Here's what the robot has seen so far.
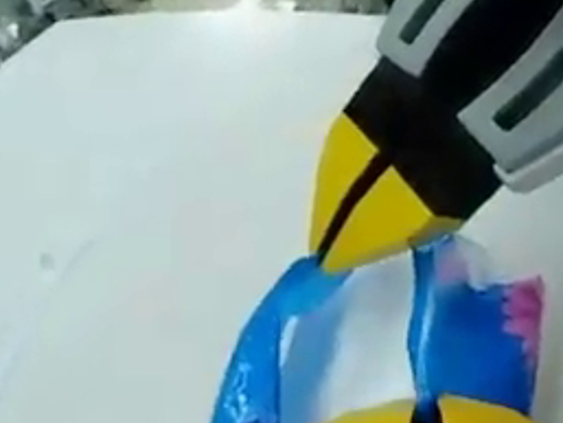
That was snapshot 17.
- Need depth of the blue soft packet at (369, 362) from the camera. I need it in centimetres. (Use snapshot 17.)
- Maybe 13.8 cm.
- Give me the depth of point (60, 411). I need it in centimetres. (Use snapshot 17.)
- I'd estimate 29.0 cm.
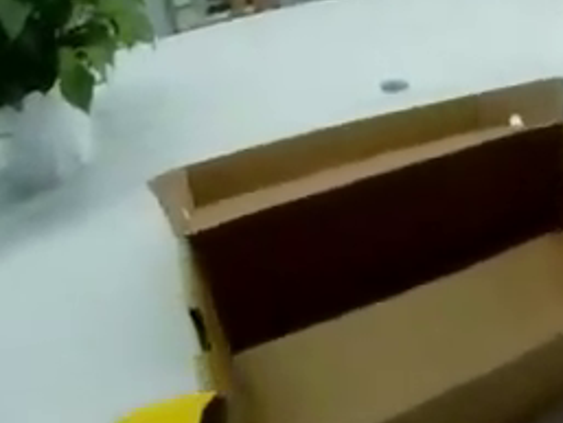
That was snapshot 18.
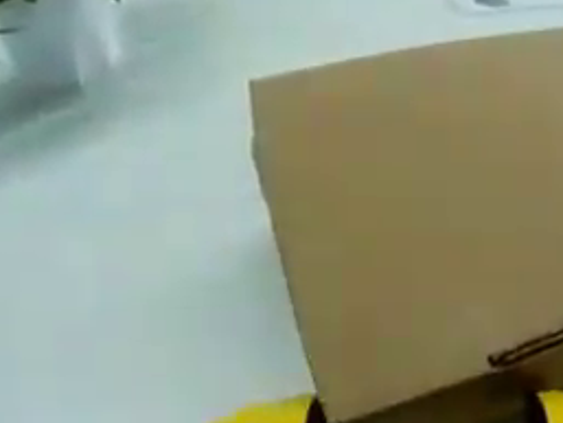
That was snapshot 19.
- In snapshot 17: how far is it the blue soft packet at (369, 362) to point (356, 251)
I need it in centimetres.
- ~3.6 cm
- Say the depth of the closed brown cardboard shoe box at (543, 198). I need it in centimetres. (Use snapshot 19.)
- It's about 12.1 cm away.
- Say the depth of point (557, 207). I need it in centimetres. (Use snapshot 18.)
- Approximately 32.7 cm.
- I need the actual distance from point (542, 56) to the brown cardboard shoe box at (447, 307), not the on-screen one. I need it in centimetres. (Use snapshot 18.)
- Close to 52.8 cm.
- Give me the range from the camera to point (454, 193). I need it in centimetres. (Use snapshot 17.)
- Around 11.5 cm.
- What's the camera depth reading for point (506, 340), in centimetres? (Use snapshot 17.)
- I'd say 13.4 cm.
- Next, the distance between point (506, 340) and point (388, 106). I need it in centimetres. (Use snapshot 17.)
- About 8.5 cm, straight-line.
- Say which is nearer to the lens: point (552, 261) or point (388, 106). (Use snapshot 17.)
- Point (388, 106) is in front.
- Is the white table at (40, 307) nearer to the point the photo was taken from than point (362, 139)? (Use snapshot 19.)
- nope
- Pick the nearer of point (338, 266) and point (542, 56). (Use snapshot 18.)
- That would be point (338, 266).
